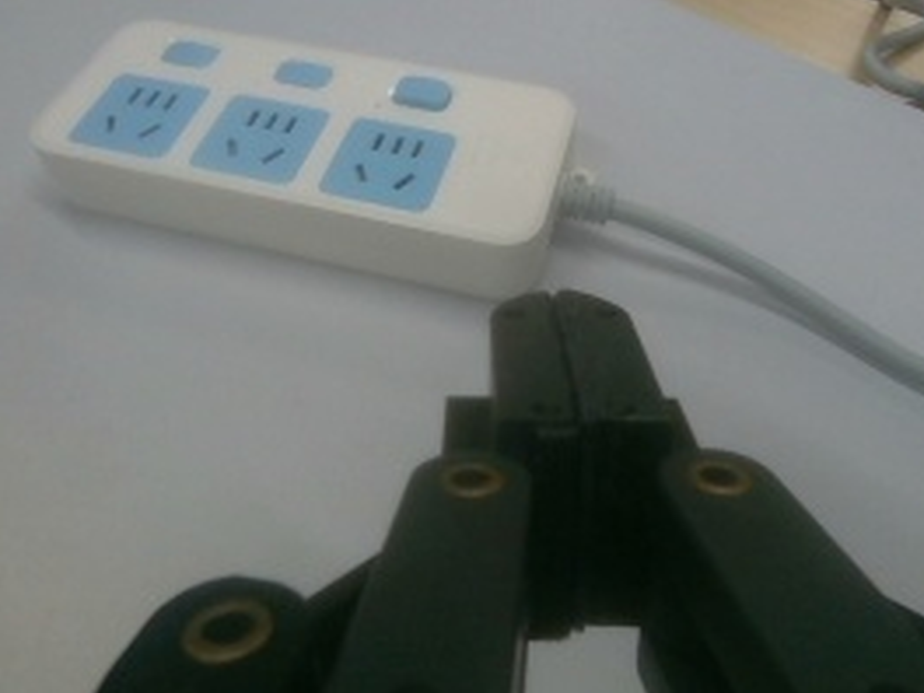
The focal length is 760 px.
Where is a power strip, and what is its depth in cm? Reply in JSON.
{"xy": [365, 162], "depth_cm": 23.3}
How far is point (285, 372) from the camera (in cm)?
22.5
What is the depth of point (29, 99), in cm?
29.1
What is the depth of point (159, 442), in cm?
21.1
